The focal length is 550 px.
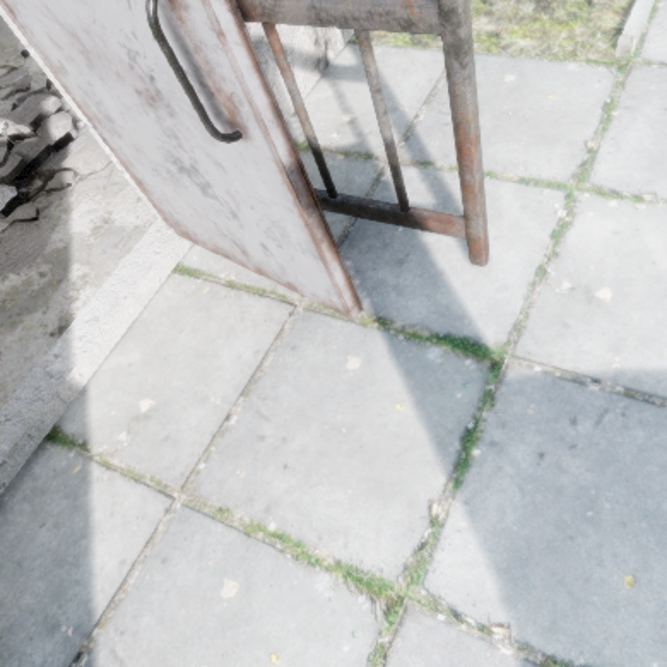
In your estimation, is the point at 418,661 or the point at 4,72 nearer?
the point at 418,661

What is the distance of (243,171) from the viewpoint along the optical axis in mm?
1970

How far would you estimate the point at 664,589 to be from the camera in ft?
4.97

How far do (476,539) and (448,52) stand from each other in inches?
62.1

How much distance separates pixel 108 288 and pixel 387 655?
218cm

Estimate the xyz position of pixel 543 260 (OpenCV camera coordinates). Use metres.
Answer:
(0.95, -0.32, 2.38)

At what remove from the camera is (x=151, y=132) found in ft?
7.28

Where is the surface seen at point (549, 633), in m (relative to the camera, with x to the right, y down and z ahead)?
(0.68, 0.94, 1.55)

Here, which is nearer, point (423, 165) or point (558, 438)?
point (558, 438)

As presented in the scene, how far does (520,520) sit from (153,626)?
136 centimetres

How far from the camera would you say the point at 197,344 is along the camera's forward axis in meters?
2.69

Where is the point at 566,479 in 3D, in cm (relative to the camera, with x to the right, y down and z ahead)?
(83, 52, 180)

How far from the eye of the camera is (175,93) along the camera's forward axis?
6.11 feet

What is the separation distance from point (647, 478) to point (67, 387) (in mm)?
2476

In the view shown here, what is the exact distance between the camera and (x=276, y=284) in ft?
9.08

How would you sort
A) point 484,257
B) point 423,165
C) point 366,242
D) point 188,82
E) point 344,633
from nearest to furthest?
point 188,82 < point 344,633 < point 484,257 < point 366,242 < point 423,165

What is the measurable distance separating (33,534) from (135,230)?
1.58m

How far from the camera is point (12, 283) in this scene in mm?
3176

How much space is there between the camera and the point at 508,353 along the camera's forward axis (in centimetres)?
216

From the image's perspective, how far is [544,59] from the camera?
3181 mm

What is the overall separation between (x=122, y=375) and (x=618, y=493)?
2.21 m

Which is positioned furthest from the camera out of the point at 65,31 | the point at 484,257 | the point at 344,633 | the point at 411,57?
the point at 411,57

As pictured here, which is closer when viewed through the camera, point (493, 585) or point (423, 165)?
point (493, 585)
